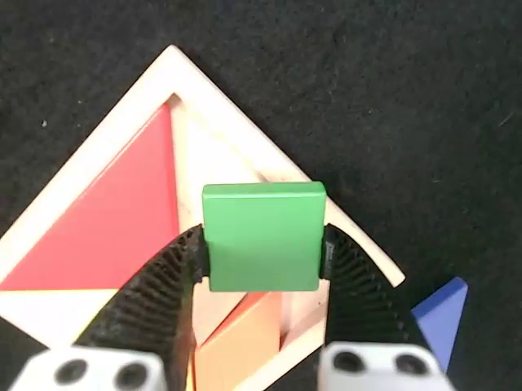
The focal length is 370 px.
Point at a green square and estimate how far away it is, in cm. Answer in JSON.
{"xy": [263, 228], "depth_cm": 11.7}
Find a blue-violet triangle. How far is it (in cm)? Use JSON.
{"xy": [440, 309], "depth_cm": 14.8}
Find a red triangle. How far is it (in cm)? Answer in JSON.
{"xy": [114, 221], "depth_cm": 13.3}
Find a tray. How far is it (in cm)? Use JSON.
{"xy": [232, 125], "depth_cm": 12.5}
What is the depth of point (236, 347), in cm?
14.8
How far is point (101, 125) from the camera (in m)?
0.122
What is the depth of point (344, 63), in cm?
12.5
